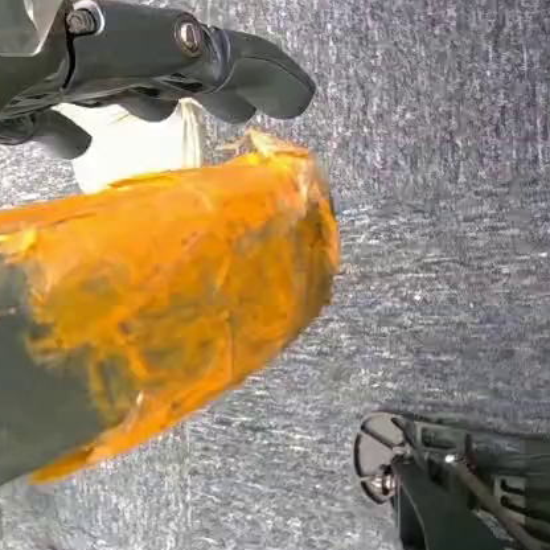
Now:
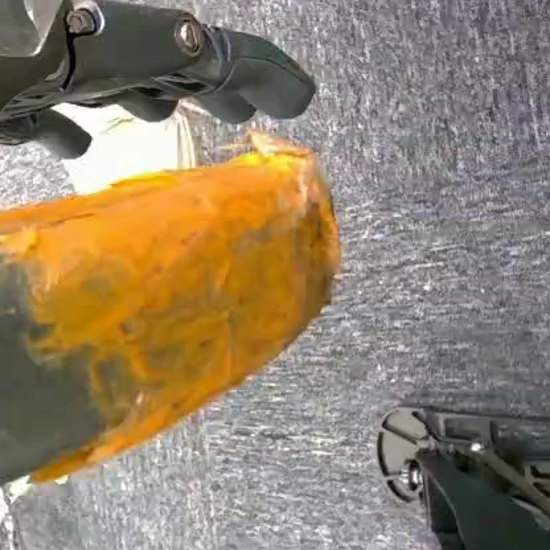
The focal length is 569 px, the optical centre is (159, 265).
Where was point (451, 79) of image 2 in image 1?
[460, 91]
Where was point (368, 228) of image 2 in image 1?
[364, 232]
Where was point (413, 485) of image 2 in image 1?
[385, 490]
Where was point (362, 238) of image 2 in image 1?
[358, 242]
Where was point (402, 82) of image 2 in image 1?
[411, 89]
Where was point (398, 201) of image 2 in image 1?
[396, 209]
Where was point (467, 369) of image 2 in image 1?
[449, 380]
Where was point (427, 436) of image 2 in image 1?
[404, 443]
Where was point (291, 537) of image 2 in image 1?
[263, 526]
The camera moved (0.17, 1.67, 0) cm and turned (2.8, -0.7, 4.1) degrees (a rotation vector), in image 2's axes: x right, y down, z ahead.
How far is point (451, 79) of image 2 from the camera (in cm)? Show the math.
Same point in image 1: (460, 91)
Lens distortion: small
Without the rotation = (460, 91) rotated by (-2.8, 0.7, -4.1) degrees = (452, 99)
Shift in y = 99 - 79 = 20 px
Pixels from centre = 99 - 265 = -166 px
Depth = (focal length * move down - pixels from centre * move ahead) / shift = (569 * 1.67 - (-166) * 0) / 20 = (950.23 - 0) / 20 = 950.23 / 20 = 47.5 cm
